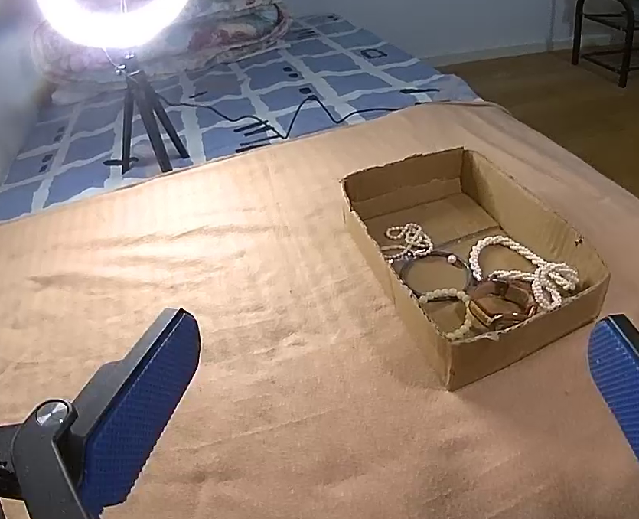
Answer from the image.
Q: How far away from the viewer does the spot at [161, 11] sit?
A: 60cm
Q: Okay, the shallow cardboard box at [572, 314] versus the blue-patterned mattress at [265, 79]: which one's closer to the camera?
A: The shallow cardboard box
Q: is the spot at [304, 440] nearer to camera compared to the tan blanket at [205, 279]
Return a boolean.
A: True
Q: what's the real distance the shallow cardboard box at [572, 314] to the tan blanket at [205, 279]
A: 37cm
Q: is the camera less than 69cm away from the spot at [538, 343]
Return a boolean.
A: True
